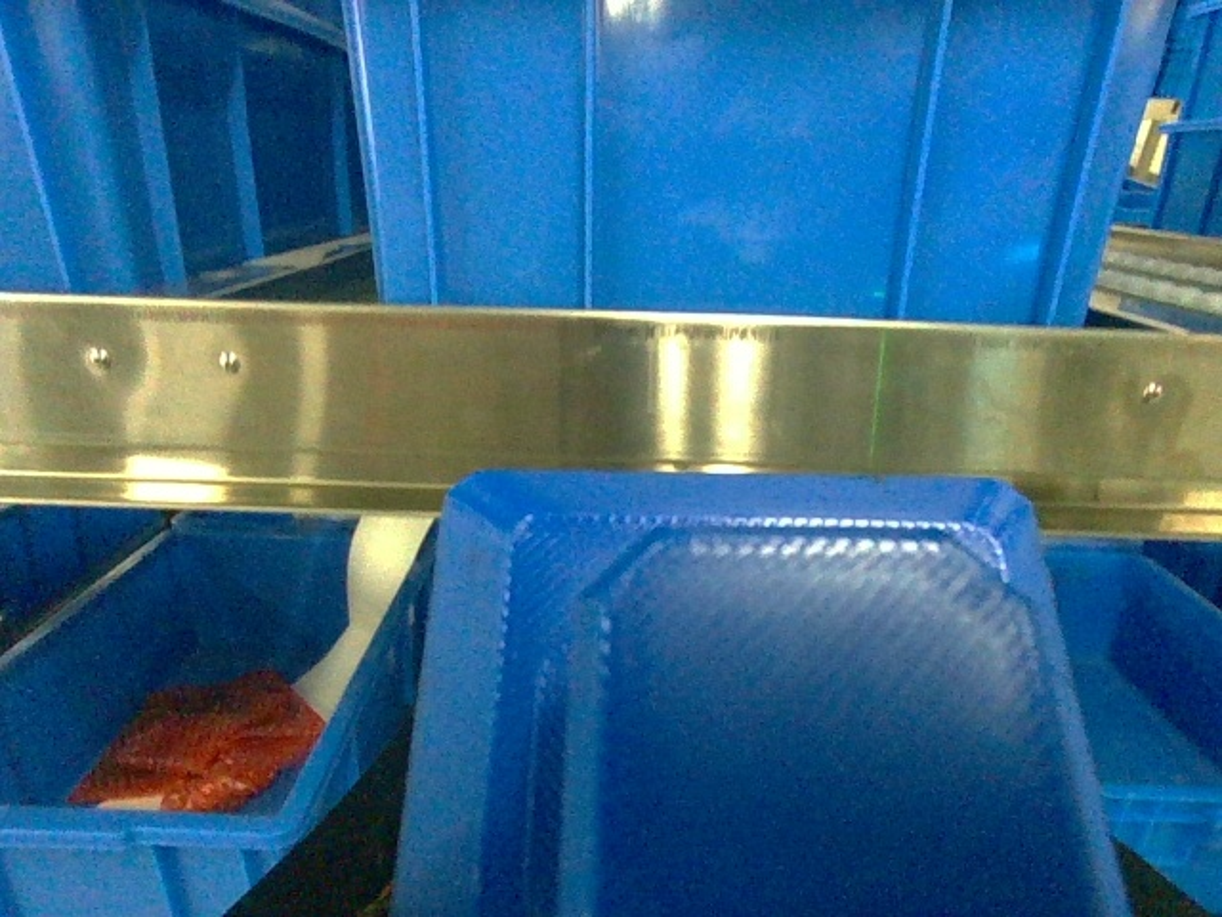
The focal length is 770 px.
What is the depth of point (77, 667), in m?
0.783
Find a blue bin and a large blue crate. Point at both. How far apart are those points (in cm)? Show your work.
Blue bin: pixel (210, 581), depth ≈ 99.0 cm
Large blue crate: pixel (881, 157), depth ≈ 31.4 cm
Gap in the image plane ≈ 69.5 cm
Depth gap = 99.0 - 31.4 = 67.6 cm
Distance = √(gap in the image plane² + depth gap²) = √(69.5² + 67.6²) = 97.0 cm
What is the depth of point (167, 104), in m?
0.367
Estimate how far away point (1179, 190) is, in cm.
112.5
